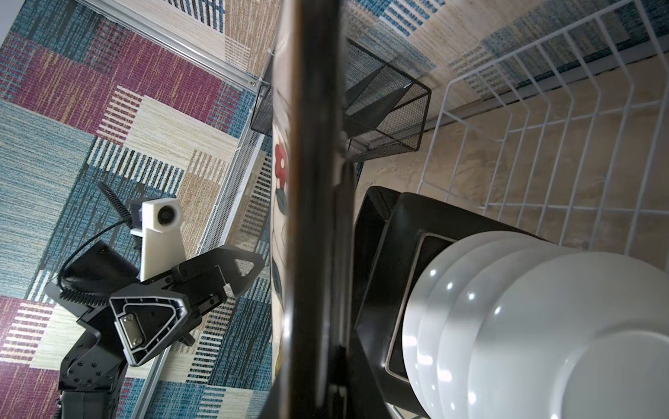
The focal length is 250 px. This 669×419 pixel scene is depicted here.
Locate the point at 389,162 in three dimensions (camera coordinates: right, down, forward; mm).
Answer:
(155, -124, 716)

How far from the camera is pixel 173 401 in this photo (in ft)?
2.310

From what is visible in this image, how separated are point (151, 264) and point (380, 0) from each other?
0.473 m

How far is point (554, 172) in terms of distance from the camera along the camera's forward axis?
0.346 m

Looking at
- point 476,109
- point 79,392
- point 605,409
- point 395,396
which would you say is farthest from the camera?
point 476,109

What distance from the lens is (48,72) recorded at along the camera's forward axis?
559 millimetres

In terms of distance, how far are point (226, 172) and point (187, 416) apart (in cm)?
67.3

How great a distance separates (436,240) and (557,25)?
34.0 centimetres

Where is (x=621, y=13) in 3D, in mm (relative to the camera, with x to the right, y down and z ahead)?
(339, -217, 307)

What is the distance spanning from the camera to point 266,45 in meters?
0.567

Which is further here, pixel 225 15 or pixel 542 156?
pixel 225 15

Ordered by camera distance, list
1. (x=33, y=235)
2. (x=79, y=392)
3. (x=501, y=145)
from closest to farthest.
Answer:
(x=79, y=392), (x=501, y=145), (x=33, y=235)

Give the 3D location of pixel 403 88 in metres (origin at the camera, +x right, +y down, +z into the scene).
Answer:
(0.138, -0.229, 0.509)

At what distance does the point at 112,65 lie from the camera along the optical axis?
61.0 centimetres

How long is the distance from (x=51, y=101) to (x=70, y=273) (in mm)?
589

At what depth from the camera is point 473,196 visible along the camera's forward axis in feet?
1.464

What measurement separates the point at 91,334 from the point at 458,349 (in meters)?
0.388

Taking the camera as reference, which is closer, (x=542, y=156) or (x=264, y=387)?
(x=542, y=156)

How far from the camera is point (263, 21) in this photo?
498mm

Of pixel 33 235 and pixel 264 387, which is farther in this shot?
pixel 264 387

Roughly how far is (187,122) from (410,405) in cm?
77.6

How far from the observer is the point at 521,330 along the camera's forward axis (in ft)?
0.590

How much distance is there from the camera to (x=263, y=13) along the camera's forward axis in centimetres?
47.9
